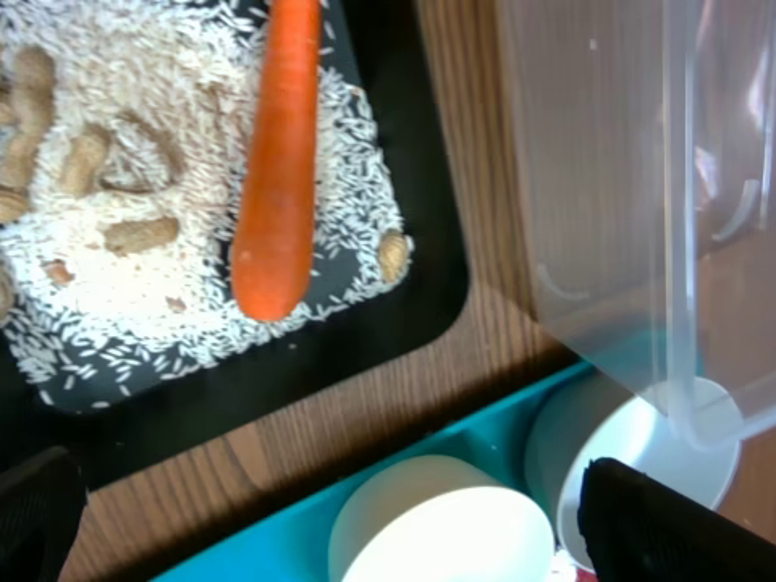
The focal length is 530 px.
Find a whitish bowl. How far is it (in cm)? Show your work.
Location: (443, 526)
Edges: (337, 518), (547, 518)
Apparent span = 547 − 337 = 210 px
True span ≈ 10.2 cm
Distance from the camera = focal length × true span ÷ apparent span = 530 × 10.2 ÷ 210 = 25.7 cm
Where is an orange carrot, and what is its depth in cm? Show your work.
Location: (275, 162)
Edges: (248, 158), (316, 162)
Apparent span = √((316 − 248)² + (162 − 158)²) = 68 px
True span ≈ 2.4 cm
Distance from the camera = focal length × true span ÷ apparent span = 530 × 2.4 ÷ 68 = 18.7 cm
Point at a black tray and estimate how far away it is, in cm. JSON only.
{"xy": [437, 291], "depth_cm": 22.4}
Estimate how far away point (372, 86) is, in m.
0.21
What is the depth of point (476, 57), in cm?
22.4
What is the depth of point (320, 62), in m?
0.20
